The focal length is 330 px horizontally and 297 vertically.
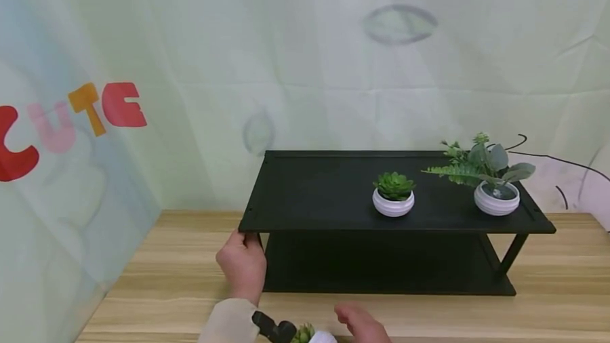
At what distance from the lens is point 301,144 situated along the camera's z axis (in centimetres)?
65.2

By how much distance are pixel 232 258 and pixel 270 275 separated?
0.229 metres

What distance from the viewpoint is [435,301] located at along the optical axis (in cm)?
58.6

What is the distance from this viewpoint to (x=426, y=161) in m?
0.612

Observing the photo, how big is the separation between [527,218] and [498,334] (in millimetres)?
212

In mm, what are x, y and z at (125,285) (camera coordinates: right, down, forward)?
(-327, 230, 646)

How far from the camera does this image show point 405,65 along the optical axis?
54.6 centimetres

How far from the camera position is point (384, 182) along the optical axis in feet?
1.611

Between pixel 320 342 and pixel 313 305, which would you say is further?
pixel 313 305

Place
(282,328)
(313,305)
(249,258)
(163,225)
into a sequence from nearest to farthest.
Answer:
(282,328) < (249,258) < (313,305) < (163,225)

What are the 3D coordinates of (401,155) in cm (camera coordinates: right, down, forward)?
(18.7, -3.4, 62.4)

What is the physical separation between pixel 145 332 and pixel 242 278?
9.33 inches

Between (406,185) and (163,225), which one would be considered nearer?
(406,185)

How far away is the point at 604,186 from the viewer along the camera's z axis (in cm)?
64.5

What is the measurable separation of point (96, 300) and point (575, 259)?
893 mm

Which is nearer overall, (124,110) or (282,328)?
(282,328)

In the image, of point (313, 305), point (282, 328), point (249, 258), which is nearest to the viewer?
point (282, 328)

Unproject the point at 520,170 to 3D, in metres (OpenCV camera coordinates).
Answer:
(0.293, -0.001, 0.430)

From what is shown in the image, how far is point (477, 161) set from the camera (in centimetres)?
48.1

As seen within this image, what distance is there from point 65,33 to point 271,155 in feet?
1.255

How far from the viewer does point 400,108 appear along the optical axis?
58.8cm

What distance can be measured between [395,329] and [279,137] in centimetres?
42.2

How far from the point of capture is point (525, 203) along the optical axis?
503mm
